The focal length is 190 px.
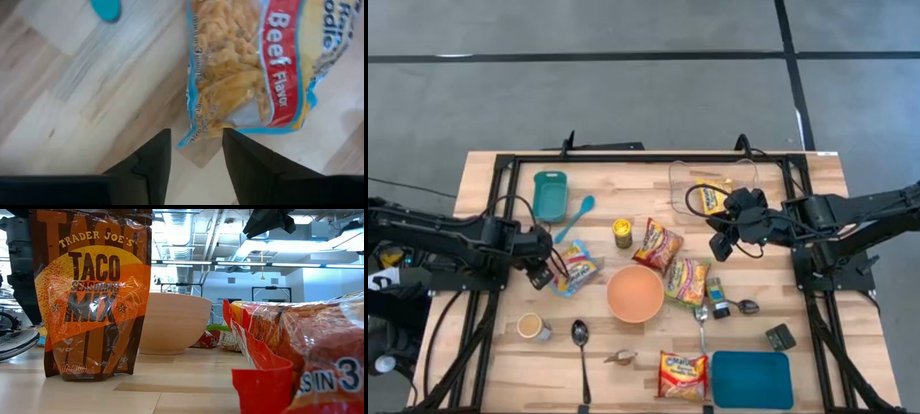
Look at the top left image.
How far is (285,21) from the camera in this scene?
0.298 ft

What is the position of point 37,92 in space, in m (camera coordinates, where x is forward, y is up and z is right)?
(0.130, 0.007, -0.100)

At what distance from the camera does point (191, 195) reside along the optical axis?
15.9cm

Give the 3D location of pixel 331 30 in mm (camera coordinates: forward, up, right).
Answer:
(93, 36, 74)

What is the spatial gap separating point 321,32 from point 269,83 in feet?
0.115

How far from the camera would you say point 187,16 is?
0.135m

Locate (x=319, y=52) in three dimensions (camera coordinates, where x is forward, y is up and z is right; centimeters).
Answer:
(9.4, 2.5, 6.9)

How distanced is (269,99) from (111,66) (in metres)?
0.105

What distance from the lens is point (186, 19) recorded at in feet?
0.444

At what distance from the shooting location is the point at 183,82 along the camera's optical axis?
14.2 centimetres

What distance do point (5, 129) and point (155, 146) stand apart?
123 millimetres

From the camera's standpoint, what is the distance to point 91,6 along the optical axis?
0.412 ft

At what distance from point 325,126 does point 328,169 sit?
0.139ft

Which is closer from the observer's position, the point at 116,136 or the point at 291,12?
the point at 291,12

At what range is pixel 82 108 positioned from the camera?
0.444 ft

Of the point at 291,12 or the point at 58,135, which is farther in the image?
the point at 58,135

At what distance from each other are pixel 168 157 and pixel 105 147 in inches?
2.80

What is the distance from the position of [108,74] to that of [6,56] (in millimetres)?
65

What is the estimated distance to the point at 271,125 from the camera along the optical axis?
0.106m

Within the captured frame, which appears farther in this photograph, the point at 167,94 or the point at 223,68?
the point at 167,94

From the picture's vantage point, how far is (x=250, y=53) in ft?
0.309
